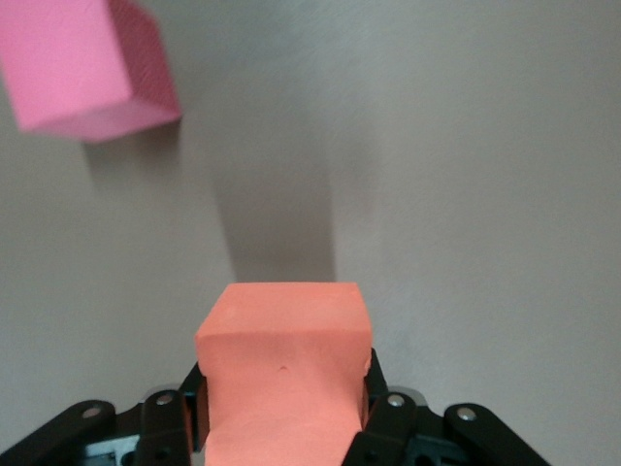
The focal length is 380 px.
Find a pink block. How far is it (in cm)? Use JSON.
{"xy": [87, 77], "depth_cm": 17.6}
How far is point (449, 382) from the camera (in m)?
0.254
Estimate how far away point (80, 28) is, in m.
0.173
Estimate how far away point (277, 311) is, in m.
0.142
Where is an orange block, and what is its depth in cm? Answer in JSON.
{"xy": [283, 349], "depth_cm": 12.7}
